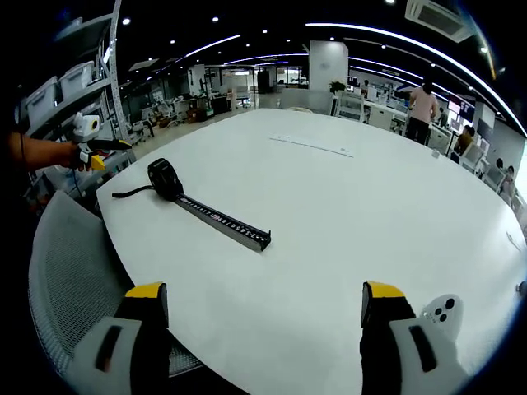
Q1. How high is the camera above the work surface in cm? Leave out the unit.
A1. 21.2

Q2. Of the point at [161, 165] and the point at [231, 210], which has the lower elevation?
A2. point at [231, 210]

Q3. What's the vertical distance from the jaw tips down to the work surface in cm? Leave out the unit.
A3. 8.3

